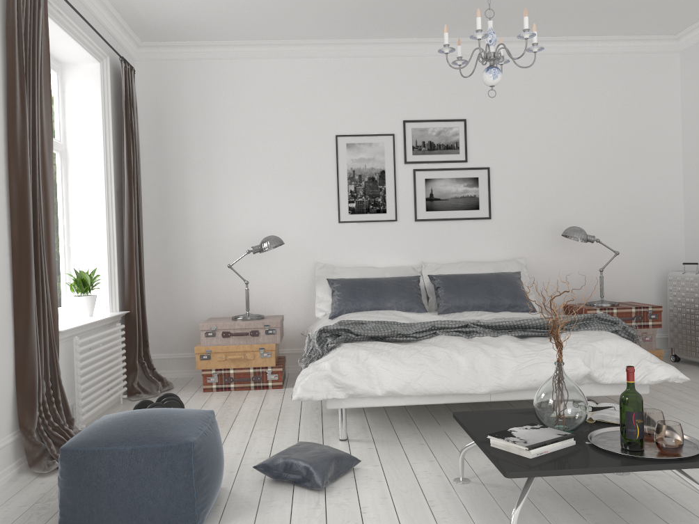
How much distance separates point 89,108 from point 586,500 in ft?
14.1

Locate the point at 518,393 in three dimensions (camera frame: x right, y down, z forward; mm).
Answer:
(958, 747, 3500)

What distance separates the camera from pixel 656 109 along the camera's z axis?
5.87 meters

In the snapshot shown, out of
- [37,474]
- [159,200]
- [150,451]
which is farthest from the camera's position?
[159,200]

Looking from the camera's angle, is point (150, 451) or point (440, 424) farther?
point (440, 424)

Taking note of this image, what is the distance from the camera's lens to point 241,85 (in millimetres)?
5656

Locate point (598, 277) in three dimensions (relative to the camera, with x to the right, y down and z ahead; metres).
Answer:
(2.36, 0.15, 5.86)

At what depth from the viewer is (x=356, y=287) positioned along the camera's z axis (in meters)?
5.17

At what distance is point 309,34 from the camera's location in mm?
5463

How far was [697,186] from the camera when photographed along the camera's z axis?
18.6ft

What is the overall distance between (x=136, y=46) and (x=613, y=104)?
14.6ft

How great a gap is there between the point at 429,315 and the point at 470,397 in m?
1.47

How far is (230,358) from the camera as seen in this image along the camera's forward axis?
194 inches

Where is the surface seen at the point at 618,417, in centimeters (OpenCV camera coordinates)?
(113, 65, 258)

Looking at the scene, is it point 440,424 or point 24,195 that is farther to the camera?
point 440,424

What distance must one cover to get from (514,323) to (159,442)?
2.37 metres

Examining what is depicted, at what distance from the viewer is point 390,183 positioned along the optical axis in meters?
5.73

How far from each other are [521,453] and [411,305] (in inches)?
112

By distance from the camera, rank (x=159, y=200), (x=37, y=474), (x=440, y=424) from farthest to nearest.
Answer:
(x=159, y=200) > (x=440, y=424) > (x=37, y=474)

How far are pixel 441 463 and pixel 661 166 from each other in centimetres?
420

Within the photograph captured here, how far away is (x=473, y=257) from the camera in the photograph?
579cm

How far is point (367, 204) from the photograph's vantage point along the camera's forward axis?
572 cm

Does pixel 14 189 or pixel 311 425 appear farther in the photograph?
pixel 311 425
